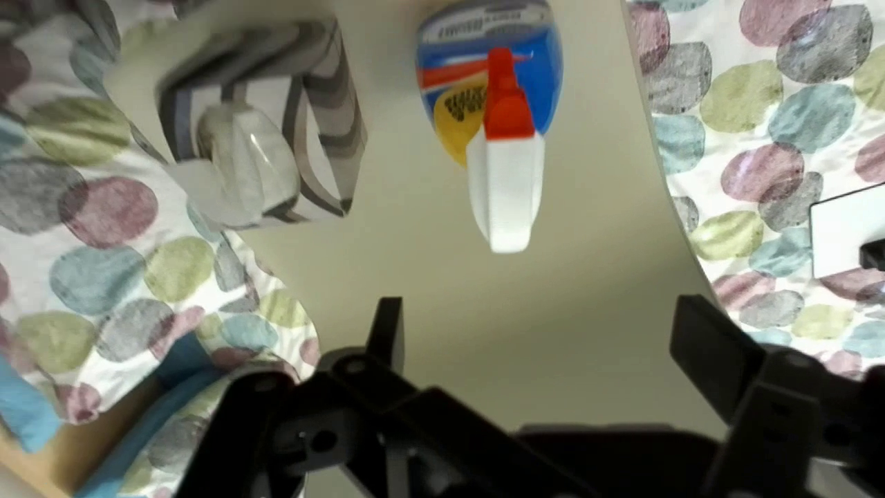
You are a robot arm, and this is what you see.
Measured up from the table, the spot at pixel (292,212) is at 14.2cm.
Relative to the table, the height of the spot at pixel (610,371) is 1.5cm.
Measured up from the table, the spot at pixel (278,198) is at 14.6cm.
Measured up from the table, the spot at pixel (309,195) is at 14.1cm.
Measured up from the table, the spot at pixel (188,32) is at 1.6cm.
